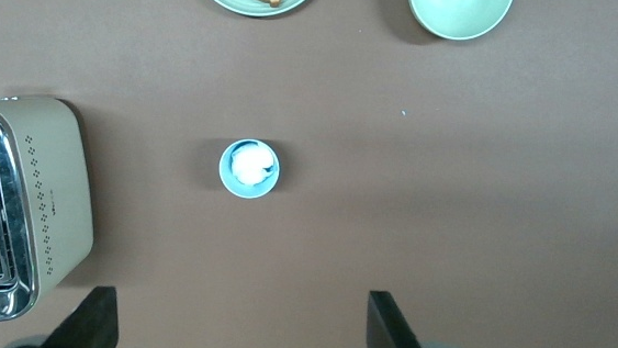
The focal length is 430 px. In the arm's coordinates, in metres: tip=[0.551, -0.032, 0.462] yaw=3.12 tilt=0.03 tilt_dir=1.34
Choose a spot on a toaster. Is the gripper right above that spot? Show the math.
Toaster: at (4, 156)
Spot straight below the gripper: (265, 161)
Offset right in the image: about -0.277 m
Offset up in the image: about 0.029 m
Image right, in the arm's axes = (cos(yaw), sin(yaw)) = (cos(3.12), sin(3.12)) = (-1.000, 0.022)
Image up, in the arm's axes = (-sin(yaw), cos(yaw)) = (-0.022, -1.000)
Move = offset right * image right + offset up * image up = -0.277 * (-1.000, 0.022) + 0.029 * (-0.022, -1.000) = (0.276, -0.035) m
Goal = tip + move = (0.551, -0.032) + (0.276, -0.035) = (0.827, -0.067) m
Distance to move = sqrt(0.276^2 + (-0.035)^2) = 0.278 m
Lined up (within 0.02 m)? 0.278 >= 0.02, so no
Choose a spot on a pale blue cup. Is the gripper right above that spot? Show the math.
Pale blue cup: at (243, 191)
Spot straight below the gripper: (265, 161)
Offset right in the image: about -0.029 m
Offset up in the image: about -0.036 m
Image right, in the arm's axes = (cos(yaw), sin(yaw)) = (cos(3.12), sin(3.12)) = (-1.000, 0.022)
Image up, in the arm's axes = (-sin(yaw), cos(yaw)) = (-0.022, -1.000)
Move = offset right * image right + offset up * image up = -0.029 * (-1.000, 0.022) + (-0.036) * (-0.022, -1.000) = (0.030, 0.035) m
Goal = tip + move = (0.551, -0.032) + (0.030, 0.035) = (0.581, 0.003) m
Distance to move = sqrt(0.030^2 + 0.035^2) = 0.046 m
Lined up (within 0.02 m)? 0.046 >= 0.02, so no
